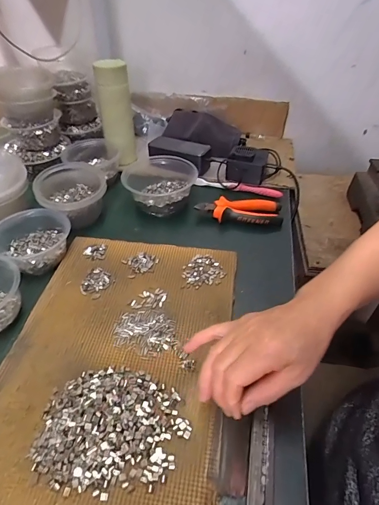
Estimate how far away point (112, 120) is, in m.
0.65
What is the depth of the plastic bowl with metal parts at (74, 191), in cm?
57.3
